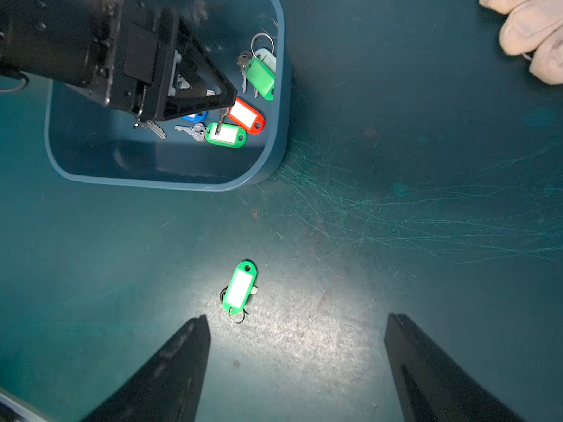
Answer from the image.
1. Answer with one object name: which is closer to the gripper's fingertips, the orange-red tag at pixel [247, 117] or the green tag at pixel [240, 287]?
The green tag
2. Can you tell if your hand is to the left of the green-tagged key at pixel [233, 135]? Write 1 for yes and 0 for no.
0
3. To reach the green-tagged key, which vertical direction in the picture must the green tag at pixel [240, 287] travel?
Up
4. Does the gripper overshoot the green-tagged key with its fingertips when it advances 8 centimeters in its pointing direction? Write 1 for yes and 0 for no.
0
